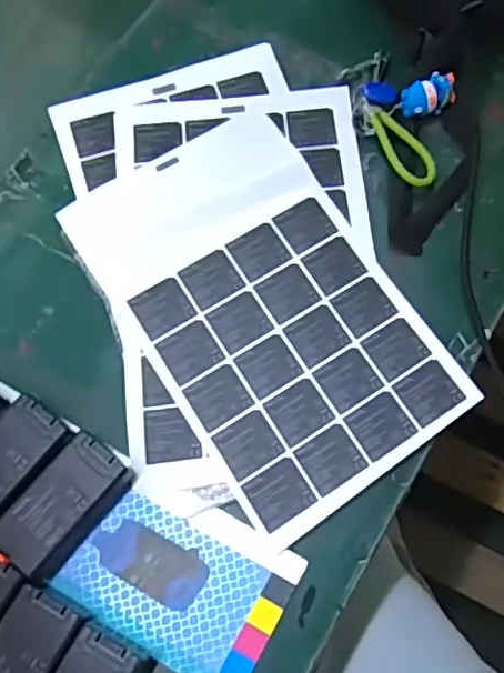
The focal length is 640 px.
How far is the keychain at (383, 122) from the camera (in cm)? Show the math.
Edge pixels: (420, 79), (420, 188)
Real size ≈ 8.9 cm
Size in pixels = 188 - 79 = 109 px
Depth = focal length · real size / size in pixels = 640 · 8.9 / 109 = 52.3 cm
